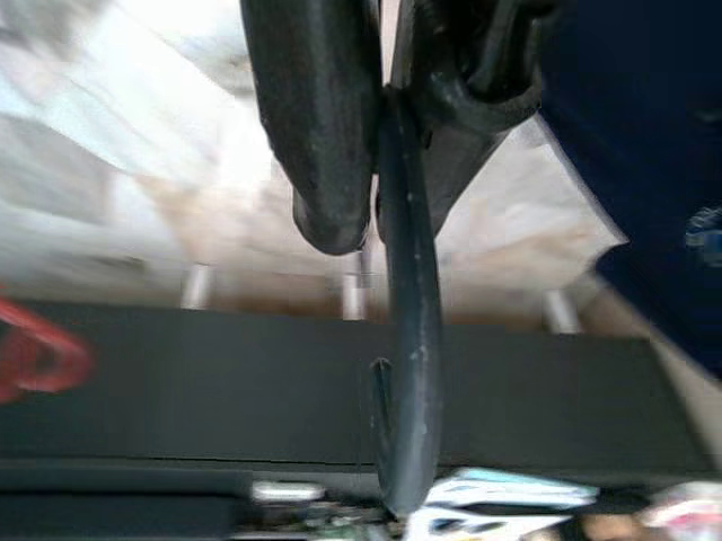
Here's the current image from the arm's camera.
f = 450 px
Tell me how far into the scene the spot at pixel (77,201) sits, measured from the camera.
40.6 in.
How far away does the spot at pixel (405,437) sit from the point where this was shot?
2.5 in.
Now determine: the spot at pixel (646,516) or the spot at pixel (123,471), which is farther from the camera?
The spot at pixel (646,516).
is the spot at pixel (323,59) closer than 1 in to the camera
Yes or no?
No.
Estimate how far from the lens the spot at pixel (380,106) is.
2.6 in.
